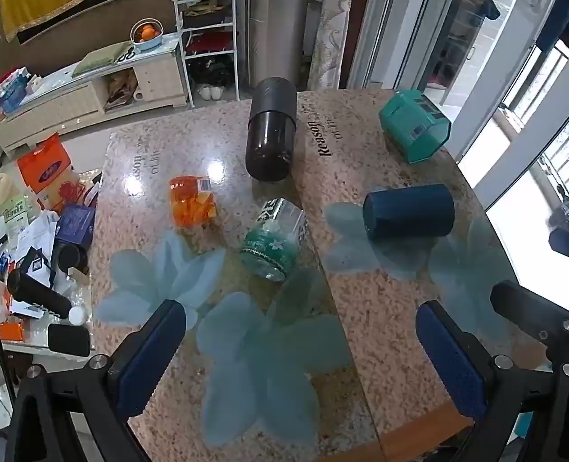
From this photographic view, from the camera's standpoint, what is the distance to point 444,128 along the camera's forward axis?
383 millimetres

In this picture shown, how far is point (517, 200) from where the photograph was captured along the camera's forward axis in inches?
57.44

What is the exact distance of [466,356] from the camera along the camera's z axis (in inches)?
2.68

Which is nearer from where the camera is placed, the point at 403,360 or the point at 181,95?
the point at 403,360

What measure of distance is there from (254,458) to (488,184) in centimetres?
91.2

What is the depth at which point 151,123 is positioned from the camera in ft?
1.547

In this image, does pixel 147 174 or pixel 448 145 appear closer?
pixel 147 174

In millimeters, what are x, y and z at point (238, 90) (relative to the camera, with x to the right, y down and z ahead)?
(-314, -912, 1618)

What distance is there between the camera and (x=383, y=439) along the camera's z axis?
0.249 m

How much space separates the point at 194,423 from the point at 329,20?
1.644m

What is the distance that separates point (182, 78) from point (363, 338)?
66.84 inches

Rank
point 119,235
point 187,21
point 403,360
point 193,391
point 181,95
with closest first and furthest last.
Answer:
point 193,391 < point 403,360 < point 119,235 < point 187,21 < point 181,95

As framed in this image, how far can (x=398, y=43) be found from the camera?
0.966 meters

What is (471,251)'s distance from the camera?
14.54 inches

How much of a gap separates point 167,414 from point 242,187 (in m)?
0.332

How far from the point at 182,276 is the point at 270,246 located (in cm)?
13.5

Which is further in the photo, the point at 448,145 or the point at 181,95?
the point at 181,95

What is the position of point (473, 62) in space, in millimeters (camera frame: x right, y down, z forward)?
(1285, -1169, 1302)

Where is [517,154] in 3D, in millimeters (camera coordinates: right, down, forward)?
(646, -211, 544)

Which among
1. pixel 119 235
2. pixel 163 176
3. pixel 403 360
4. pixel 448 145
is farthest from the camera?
pixel 448 145

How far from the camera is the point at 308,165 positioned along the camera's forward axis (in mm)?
431

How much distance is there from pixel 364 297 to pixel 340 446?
0.644ft

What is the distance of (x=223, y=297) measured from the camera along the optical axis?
33.1cm
